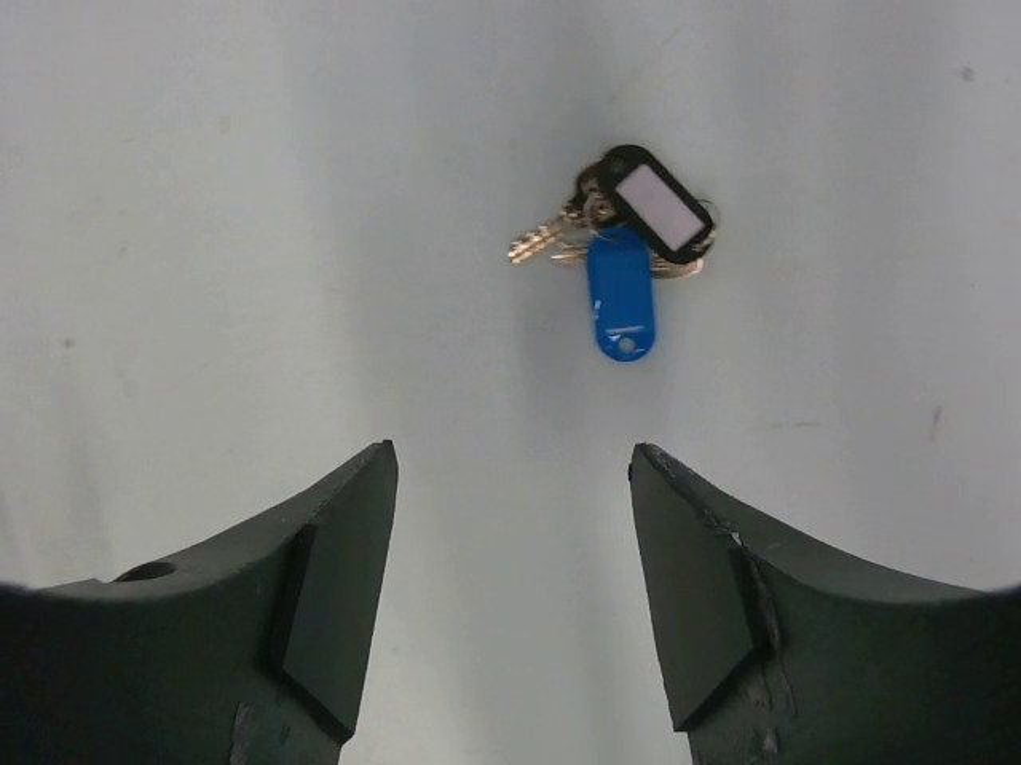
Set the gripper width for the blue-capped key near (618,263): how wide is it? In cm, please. 2.2
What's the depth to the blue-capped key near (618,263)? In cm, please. 22.1
